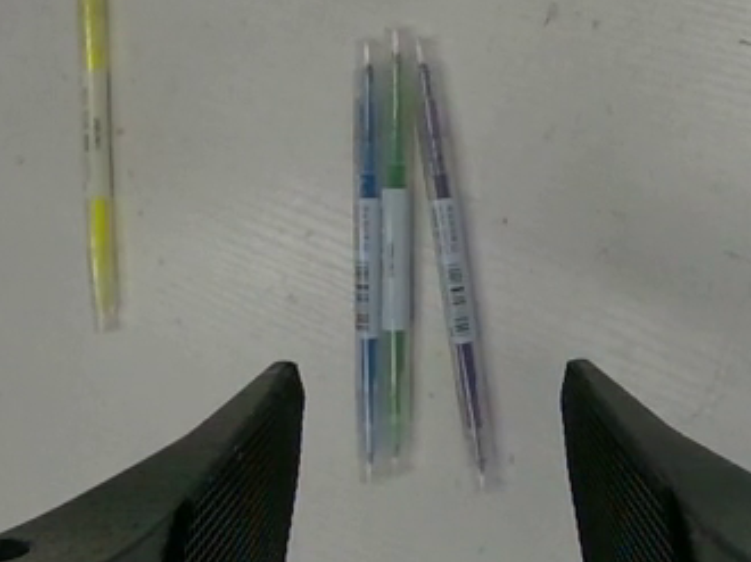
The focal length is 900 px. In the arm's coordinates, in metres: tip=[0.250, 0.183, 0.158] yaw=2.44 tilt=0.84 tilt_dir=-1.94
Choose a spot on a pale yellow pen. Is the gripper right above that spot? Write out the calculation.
Pale yellow pen: at (98, 126)
Going straight down, the gripper lands at: (595, 266)
Offset right in the image ≈ -0.190 m
Offset up in the image ≈ 0.047 m
Image right, in the arm's axes = (cos(yaw), sin(yaw)) = (cos(2.44), sin(2.44)) = (-0.764, 0.645)
Image up, in the arm's axes = (-sin(yaw), cos(yaw)) = (-0.645, -0.764)
Move = offset right × image right + offset up × image up = -0.190 × (-0.764, 0.645) + 0.047 × (-0.645, -0.764) = (0.115, -0.158) m
New position = tip + move = (0.250, 0.183) + (0.115, -0.158) = (0.365, 0.025) m
Length of the move = √(0.115² + (-0.158)²) = 0.195 m
Lined up (within 0.02 m)? 0.195 ≥ 0.02, so no
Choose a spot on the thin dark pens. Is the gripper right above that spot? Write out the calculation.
Thin dark pens: at (454, 251)
Going straight down, the gripper lands at: (595, 266)
Offset right in the image ≈ -0.047 m
Offset up in the image ≈ 0.003 m
Image right, in the arm's axes = (cos(yaw), sin(yaw)) = (cos(2.44), sin(2.44)) = (-0.764, 0.645)
Image up, in the arm's axes = (-sin(yaw), cos(yaw)) = (-0.645, -0.764)
Move = offset right × image right + offset up × image up = -0.047 × (-0.764, 0.645) + 0.003 × (-0.645, -0.764) = (0.034, -0.033) m
New position = tip + move = (0.250, 0.183) + (0.034, -0.033) = (0.284, 0.150) m
Length of the move = √(0.034² + (-0.033)²) = 0.047 m
Lined up (within 0.02 m)? 0.047 ≥ 0.02, so no
